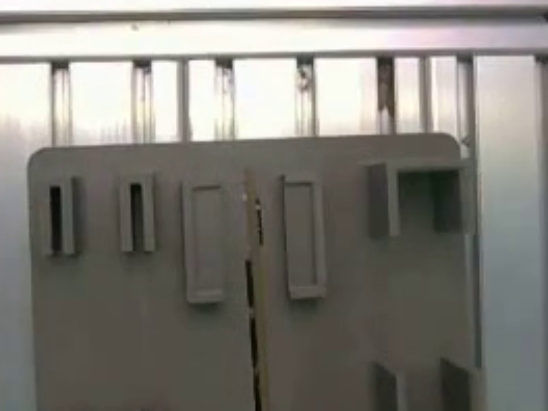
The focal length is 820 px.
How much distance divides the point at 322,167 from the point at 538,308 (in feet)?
0.423

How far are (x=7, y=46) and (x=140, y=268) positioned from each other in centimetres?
12.5

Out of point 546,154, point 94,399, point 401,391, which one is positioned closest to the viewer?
point 401,391

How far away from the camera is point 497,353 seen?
1.353 feet

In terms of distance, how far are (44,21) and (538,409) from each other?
30.9 cm

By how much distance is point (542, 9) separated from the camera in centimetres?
41.6

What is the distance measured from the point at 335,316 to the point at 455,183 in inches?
3.33

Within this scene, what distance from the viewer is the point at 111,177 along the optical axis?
384mm

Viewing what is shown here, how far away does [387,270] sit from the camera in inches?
15.70

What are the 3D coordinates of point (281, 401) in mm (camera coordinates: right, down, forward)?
(3, 93, 393)

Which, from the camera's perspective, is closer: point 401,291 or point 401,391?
point 401,391

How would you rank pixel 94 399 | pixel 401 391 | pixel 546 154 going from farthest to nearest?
pixel 546 154 > pixel 94 399 > pixel 401 391

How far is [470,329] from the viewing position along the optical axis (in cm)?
40.5

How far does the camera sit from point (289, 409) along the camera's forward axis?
0.394 metres

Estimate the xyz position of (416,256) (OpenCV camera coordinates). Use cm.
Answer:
(6.8, 2.4, 40.1)

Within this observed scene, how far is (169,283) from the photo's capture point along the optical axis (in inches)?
15.24

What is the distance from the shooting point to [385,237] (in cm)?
39.9

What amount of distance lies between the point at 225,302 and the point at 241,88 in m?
0.103

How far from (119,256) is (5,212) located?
0.196 ft

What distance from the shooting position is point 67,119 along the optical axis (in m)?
0.393

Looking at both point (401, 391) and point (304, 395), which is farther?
point (304, 395)

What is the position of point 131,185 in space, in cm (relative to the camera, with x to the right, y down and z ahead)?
(-6.5, -0.9, 37.2)
